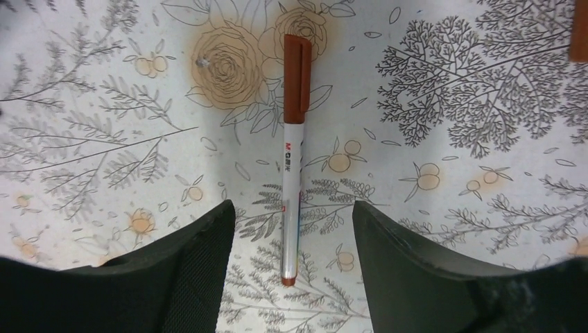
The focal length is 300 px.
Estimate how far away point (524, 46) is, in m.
0.13
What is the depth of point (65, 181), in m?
0.20
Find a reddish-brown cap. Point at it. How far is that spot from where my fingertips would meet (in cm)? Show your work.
Where the fingertips would meet: pixel (295, 207), depth ≈ 14.9 cm
Reddish-brown cap: pixel (297, 44), depth ≈ 13.9 cm
Forward = object depth - fingertip depth = 13.9 - 14.9 = -1.0 cm
Right of the fingertips ≈ 0.1 cm
Down from the fingertips ≈ -7.7 cm
Distance = sqrt(forward^2 + right^2 + down^2) = sqrt((-1.0)^2 + 0.1^2 + (-7.7)^2) = 7.8 cm
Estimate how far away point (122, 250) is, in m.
0.21
